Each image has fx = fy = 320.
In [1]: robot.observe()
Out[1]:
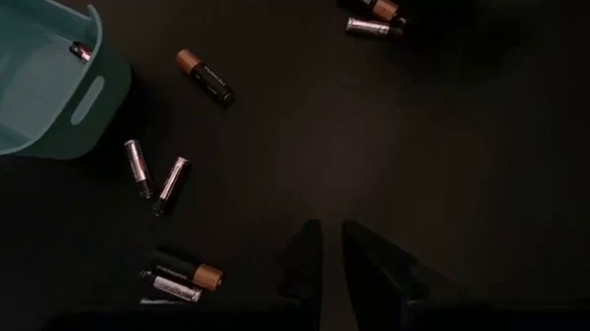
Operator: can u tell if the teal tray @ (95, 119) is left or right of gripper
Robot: Left
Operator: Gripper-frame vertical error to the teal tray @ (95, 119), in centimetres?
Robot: Up: 2.0 cm
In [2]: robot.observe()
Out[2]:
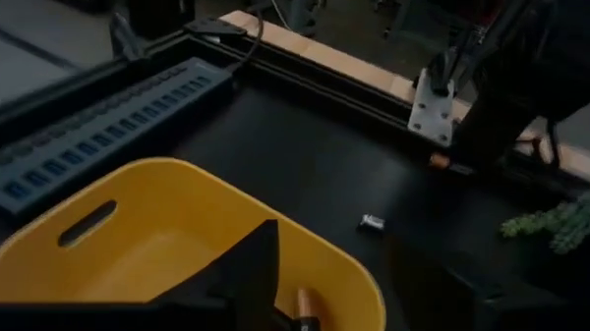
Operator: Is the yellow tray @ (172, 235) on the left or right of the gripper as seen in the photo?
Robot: Left
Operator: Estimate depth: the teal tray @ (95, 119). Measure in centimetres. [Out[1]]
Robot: 21.3 cm
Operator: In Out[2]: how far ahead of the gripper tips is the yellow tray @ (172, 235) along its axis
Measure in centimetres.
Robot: 8.4 cm
